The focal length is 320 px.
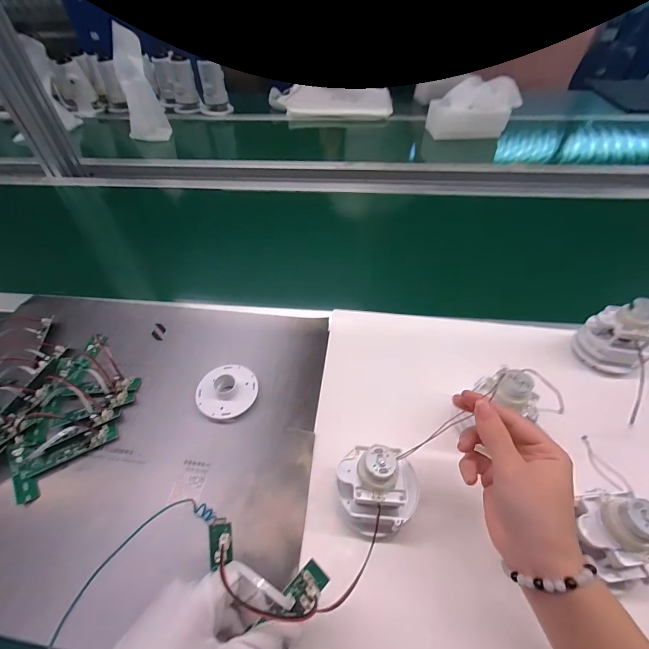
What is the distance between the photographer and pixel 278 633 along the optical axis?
19.3 cm

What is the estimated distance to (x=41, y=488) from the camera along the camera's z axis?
11.87 inches

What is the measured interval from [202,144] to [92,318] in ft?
4.06

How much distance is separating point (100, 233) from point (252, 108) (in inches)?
30.74

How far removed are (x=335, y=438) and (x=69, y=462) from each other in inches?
11.00

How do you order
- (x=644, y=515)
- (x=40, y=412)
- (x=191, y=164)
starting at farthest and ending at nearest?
1. (x=191, y=164)
2. (x=40, y=412)
3. (x=644, y=515)

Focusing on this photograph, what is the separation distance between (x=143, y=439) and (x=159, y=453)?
29mm

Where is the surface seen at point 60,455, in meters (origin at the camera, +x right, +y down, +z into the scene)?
(-0.271, 0.136, 0.314)

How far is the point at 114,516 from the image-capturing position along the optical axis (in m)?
0.29

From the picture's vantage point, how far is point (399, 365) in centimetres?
43.6

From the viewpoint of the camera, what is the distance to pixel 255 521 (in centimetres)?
28.3

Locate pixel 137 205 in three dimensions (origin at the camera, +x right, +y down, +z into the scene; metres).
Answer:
(-0.692, -0.436, 1.167)

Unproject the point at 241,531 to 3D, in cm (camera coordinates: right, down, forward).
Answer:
(-7.4, 18.5, 27.7)

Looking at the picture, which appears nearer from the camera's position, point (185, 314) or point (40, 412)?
point (40, 412)

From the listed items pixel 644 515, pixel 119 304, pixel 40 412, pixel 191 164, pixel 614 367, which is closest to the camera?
pixel 644 515

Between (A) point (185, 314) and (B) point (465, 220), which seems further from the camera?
(B) point (465, 220)

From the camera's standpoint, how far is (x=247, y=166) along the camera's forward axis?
1218 millimetres

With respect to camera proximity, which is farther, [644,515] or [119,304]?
[119,304]

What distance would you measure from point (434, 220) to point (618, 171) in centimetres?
44.0

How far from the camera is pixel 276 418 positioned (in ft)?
1.16

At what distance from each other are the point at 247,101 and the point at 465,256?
41.61 inches

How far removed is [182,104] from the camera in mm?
1316

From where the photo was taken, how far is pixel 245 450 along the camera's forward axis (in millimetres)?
328
